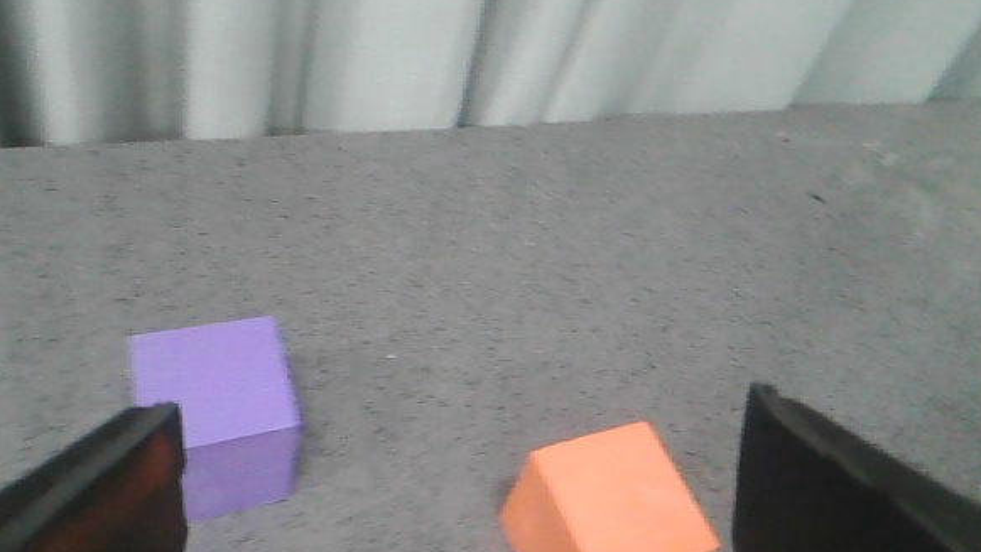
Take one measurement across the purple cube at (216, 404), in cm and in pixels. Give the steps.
Actual size ≈ 8.3 cm
Opposite edges: (198, 325), (241, 508)
Size in the image = √((241 − 198)² + (508 − 325)²) = 188 px
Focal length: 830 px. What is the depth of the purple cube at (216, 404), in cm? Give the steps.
Distance = focal length × actual size ÷ size in the image = 830 × 8.3 ÷ 188 = 36.6 cm
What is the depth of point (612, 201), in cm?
58.1
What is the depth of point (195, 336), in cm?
36.2
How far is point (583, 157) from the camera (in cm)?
61.3
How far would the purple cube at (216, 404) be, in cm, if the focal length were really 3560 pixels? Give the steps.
Distance = focal length × actual size ÷ size in the image = 3560 × 8.3 ÷ 188 = 157.2 cm
